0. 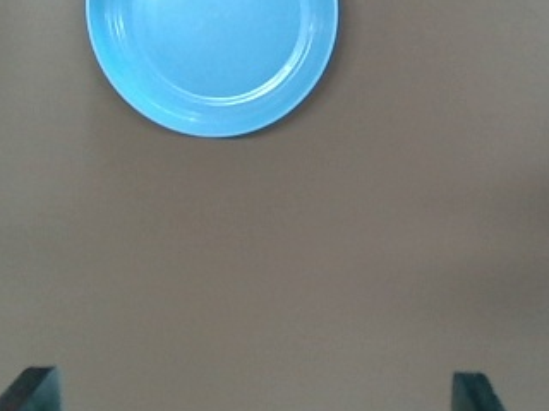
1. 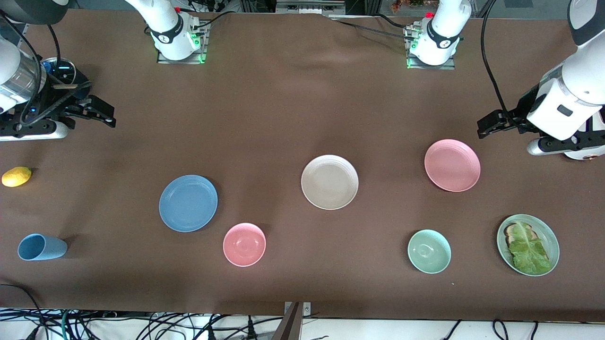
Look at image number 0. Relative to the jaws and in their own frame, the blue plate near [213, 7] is 61 mm left, 128 mm up and 393 mm forward.
